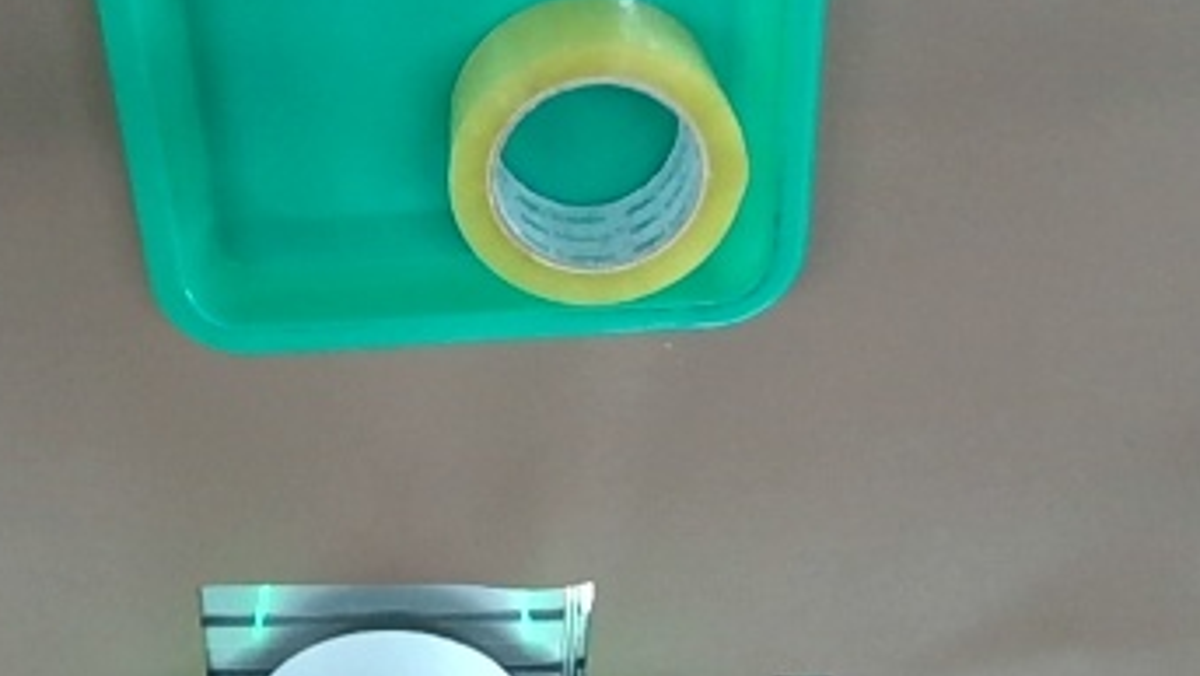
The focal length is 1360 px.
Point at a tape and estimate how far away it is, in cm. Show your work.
Position in the image: (579, 253)
Edge pixels: (453, 150), (743, 150)
Apparent span = 743 - 453 = 290 px
Actual span ≈ 10.7 cm
Distance from the camera = focal length * actual span / apparent span = 1360 * 10.7 / 290 = 50.2 cm
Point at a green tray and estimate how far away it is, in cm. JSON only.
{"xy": [285, 33], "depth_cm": 52.4}
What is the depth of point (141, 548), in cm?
65.0
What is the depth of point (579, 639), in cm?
68.7
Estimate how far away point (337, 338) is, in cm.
56.2
